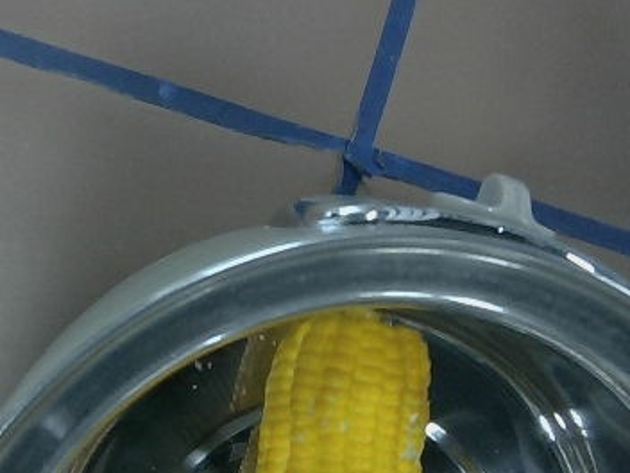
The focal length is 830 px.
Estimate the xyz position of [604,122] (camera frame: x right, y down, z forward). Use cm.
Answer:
(12.0, -4.7, 35.2)

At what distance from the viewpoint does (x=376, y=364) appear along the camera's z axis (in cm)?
23.4

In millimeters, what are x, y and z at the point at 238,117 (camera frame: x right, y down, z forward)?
(-29, -46, 324)

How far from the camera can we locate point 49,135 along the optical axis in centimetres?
31.1

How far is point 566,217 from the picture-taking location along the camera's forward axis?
13.70 inches

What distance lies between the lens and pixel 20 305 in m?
0.307

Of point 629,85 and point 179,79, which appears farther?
point 629,85

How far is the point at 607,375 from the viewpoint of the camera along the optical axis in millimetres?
222

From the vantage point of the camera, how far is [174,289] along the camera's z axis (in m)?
0.186

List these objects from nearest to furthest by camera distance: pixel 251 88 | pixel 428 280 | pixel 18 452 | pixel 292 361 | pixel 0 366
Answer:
pixel 18 452 → pixel 428 280 → pixel 292 361 → pixel 0 366 → pixel 251 88

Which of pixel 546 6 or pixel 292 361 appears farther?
pixel 546 6

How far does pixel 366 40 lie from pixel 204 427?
0.543 feet

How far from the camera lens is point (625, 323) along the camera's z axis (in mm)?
212

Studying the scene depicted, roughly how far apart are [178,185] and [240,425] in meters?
0.101

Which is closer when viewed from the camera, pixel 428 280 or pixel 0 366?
pixel 428 280

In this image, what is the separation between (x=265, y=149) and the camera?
0.326 meters

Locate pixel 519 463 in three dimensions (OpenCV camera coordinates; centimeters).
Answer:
(7.2, 7.9, 28.7)

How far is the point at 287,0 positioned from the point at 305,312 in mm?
173

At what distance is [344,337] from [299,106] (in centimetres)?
12.5

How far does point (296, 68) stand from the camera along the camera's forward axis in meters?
0.329

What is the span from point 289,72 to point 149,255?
8.9cm

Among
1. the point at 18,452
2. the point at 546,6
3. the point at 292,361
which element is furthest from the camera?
the point at 546,6
